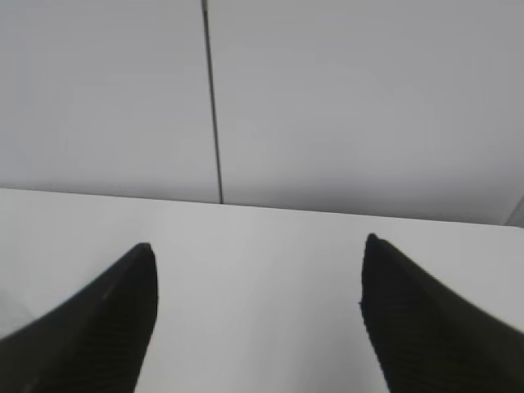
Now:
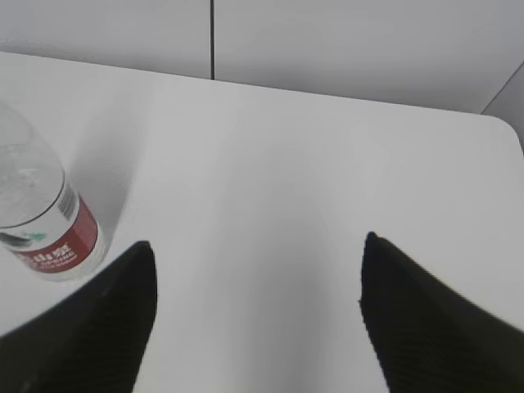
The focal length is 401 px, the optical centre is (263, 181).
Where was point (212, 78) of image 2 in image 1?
[221, 202]
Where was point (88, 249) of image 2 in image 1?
out of view
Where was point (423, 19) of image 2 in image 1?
[426, 135]
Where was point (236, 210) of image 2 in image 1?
[238, 351]
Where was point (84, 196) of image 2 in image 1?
hidden
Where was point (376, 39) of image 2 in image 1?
[380, 156]
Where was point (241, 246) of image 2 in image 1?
out of view
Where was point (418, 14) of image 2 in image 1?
[420, 131]
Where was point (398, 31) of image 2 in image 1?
[402, 148]
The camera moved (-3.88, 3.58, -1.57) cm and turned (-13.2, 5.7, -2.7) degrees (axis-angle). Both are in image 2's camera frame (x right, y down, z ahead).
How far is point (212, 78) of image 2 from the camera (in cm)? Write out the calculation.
Match in image 1: (221, 202)
Lens distortion: small
Without the rotation = (221, 202) rotated by (13.2, -5.7, 2.7) degrees = (180, 105)
Parallax in x = 180 − 212 = -32 px
Pixels from centre = 180 − 263 = -83 px
Depth = (focal length × move right − pixels from centre × move ahead) / parallax = (401 × (-3.88) − (-83) × (-1.57)) / (-32) = (-1555.88 − 130.31) / (-32) = -1686.19 / (-32) = 52.7 cm
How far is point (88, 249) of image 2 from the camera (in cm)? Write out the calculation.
Match in image 1: out of view, so can't triangulate
Depth ≈ 32.7 cm
